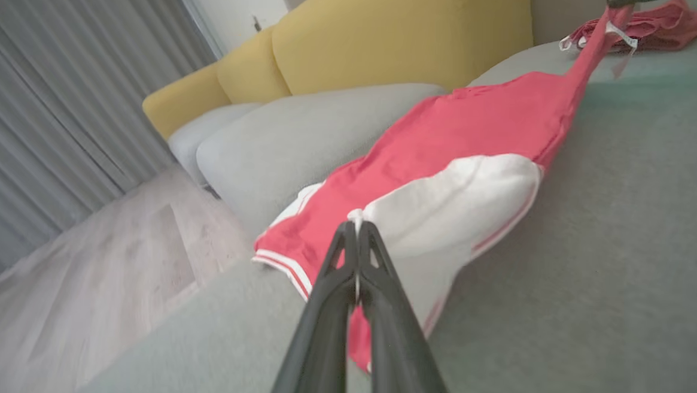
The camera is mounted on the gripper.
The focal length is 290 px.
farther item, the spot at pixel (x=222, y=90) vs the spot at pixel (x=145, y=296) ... spot at pixel (x=222, y=90)
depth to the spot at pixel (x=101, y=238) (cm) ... 203
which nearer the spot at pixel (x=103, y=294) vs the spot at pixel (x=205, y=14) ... spot at pixel (x=103, y=294)
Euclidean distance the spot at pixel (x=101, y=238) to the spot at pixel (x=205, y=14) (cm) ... 210
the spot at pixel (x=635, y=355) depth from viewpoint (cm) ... 13
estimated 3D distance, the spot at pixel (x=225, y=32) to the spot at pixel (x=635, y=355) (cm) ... 312
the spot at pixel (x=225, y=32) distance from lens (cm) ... 257
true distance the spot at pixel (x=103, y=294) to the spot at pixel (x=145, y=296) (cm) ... 36
